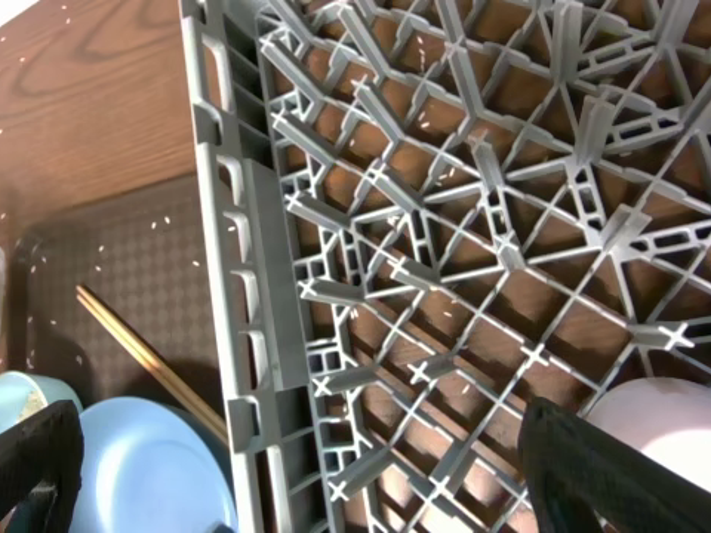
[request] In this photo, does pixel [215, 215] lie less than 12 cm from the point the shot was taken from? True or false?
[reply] False
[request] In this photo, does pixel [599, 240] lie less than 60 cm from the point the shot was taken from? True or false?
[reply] True
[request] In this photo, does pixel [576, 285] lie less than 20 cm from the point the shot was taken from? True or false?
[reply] False
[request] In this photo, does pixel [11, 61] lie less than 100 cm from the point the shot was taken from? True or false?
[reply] True
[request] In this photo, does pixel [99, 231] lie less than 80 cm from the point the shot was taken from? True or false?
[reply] True
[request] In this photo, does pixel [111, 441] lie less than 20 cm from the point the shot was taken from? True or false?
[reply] False
